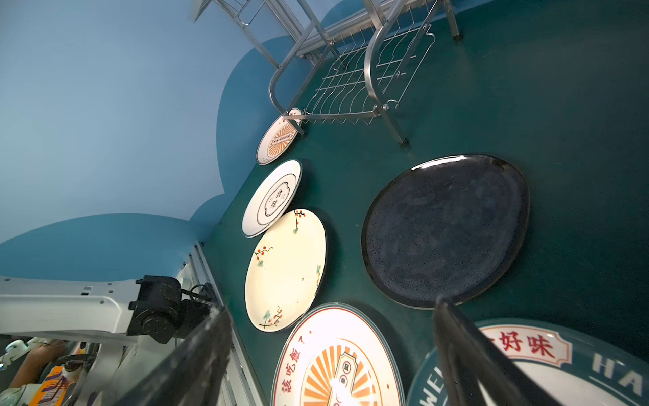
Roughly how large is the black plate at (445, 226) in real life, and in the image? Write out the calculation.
Real span ≈ 16.7 cm
Opposite edges: (433, 160), (461, 301)
Span in pixels = √((461 - 433)² + (301 - 160)²) = 144 px
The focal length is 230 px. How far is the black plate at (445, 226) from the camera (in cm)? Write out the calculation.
Distance from the camera = focal length × real span / span in pixels = 230 × 16.7 / 144 = 26.7 cm
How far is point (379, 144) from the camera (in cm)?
42.4
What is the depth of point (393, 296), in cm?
26.0
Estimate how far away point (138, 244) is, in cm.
64.7
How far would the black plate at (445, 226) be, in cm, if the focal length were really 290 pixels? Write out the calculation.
Distance from the camera = focal length × real span / span in pixels = 290 × 16.7 / 144 = 33.6 cm
